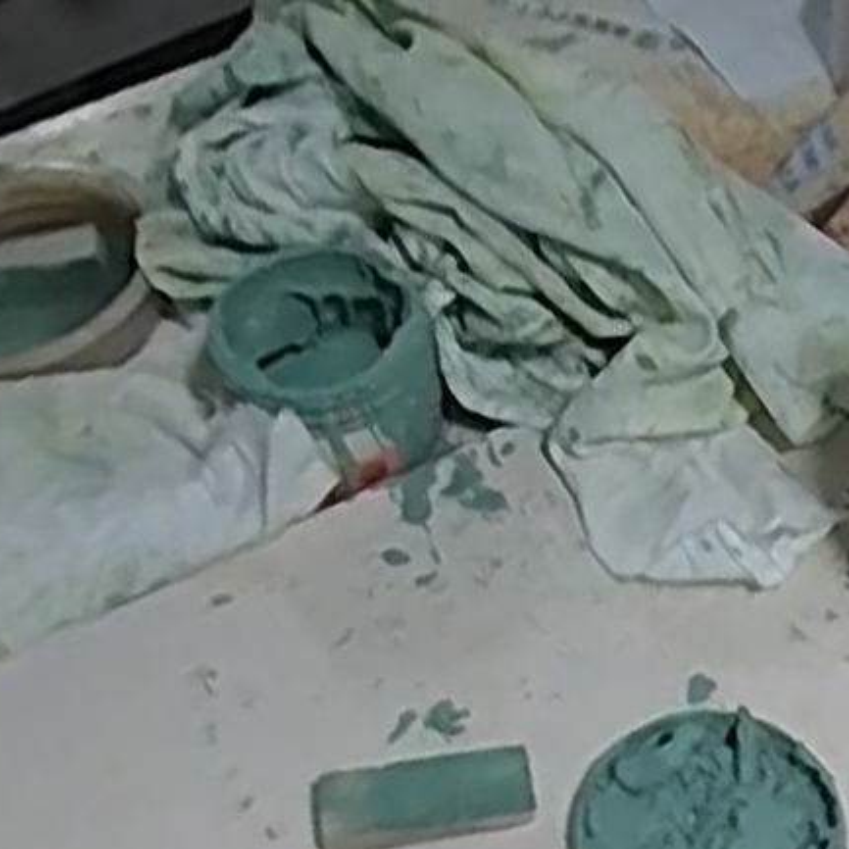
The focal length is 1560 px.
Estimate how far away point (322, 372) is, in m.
0.547
